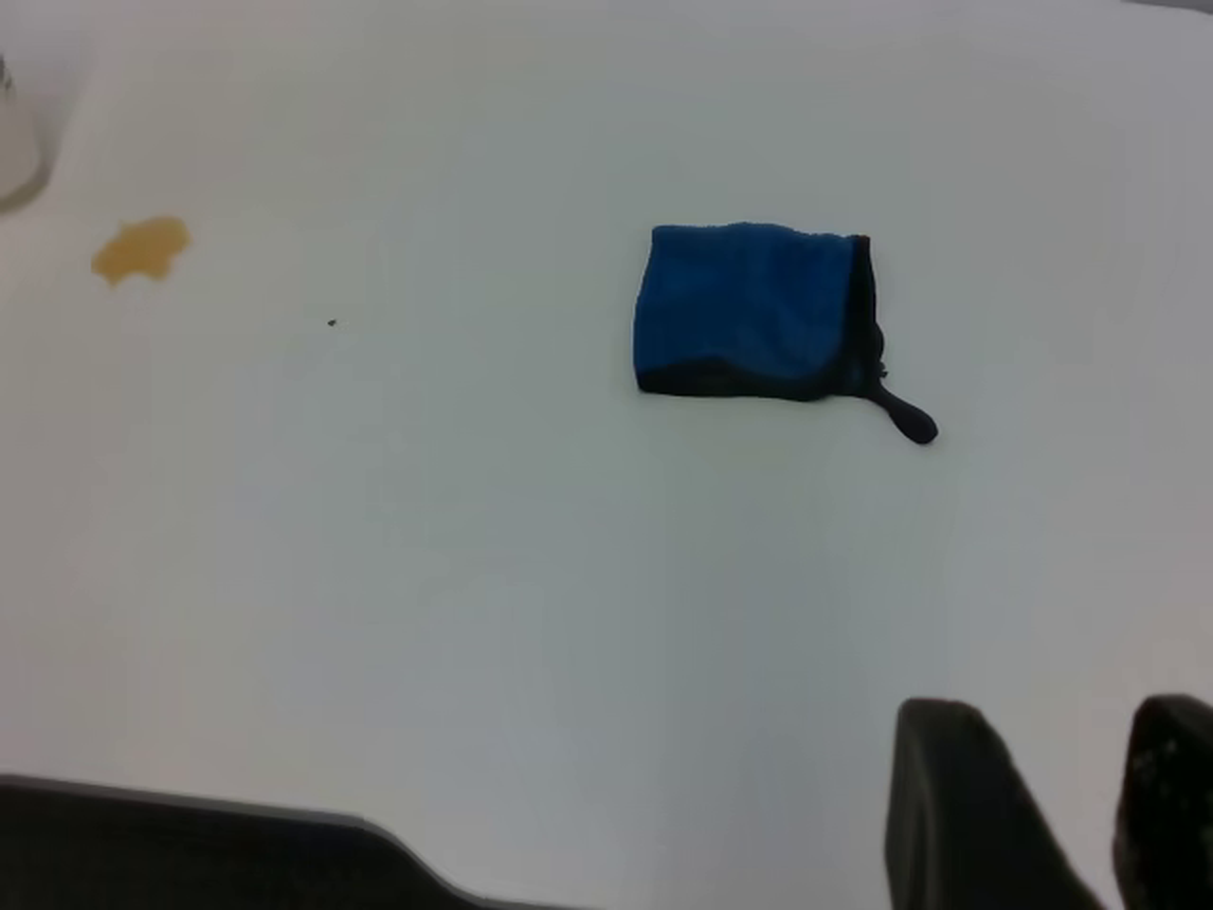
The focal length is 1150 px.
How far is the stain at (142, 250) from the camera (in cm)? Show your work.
True span ≈ 4.8 cm
Opposite edges: (95, 256), (187, 245)
Span in the image = √((187 - 95)² + (256 - 245)²) = 93 px
Distance from the camera = focal length × true span / span in the image = 1150 × 4.8 / 93 = 59.4 cm
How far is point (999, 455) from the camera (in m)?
0.562
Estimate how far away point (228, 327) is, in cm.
59.4
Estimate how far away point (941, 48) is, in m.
0.722
